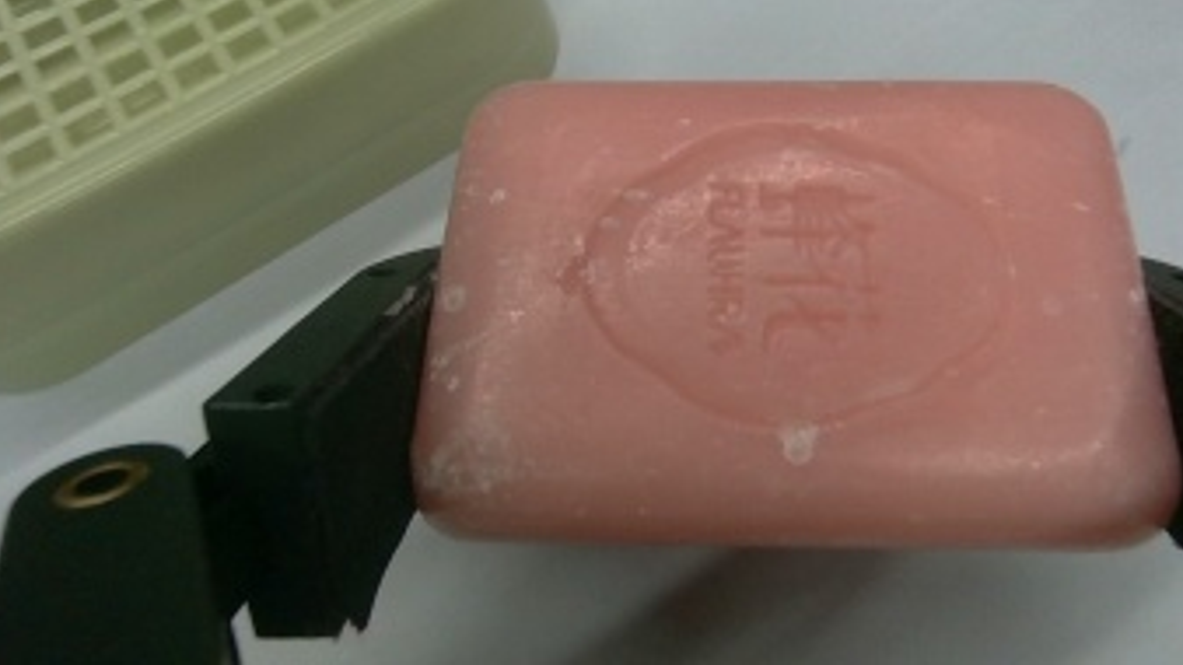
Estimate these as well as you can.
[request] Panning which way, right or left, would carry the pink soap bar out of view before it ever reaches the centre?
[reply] left
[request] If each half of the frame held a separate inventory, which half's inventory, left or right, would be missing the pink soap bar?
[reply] left
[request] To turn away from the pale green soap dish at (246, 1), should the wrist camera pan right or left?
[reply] right
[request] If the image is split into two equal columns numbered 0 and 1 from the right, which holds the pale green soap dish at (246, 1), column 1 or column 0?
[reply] column 1
